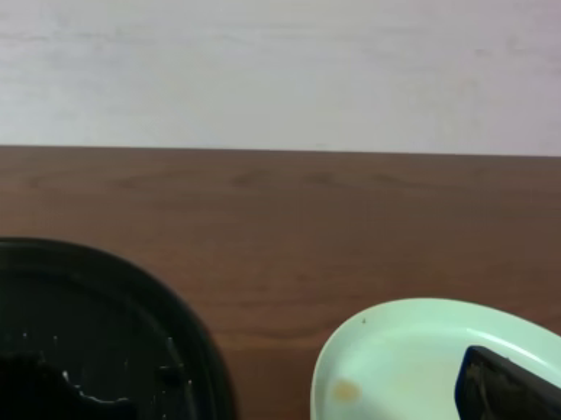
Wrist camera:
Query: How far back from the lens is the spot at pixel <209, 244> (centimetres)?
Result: 42.1 centimetres, roughly.
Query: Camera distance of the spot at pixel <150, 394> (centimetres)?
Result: Approximately 27.5 centimetres.
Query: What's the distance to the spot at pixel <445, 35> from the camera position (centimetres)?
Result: It's roughly 57.8 centimetres from the lens.
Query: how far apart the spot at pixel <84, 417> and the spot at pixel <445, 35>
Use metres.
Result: It comes to 0.547 metres.
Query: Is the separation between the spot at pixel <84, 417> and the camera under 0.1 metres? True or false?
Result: False.
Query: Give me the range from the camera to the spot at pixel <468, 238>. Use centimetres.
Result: Its depth is about 47.0 centimetres.
